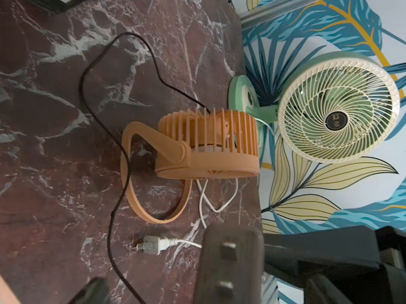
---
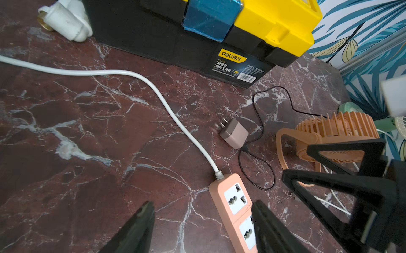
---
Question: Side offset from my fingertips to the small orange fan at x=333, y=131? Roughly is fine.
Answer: Around 24 cm to the right.

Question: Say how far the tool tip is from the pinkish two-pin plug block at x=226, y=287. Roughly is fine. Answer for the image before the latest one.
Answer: Around 1 cm, I'd say.

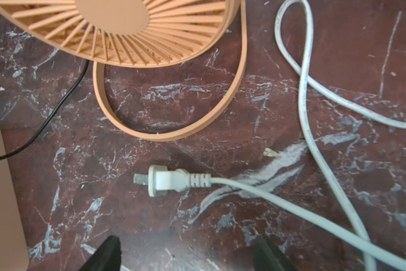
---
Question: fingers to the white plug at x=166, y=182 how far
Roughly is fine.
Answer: That's about 5 cm.

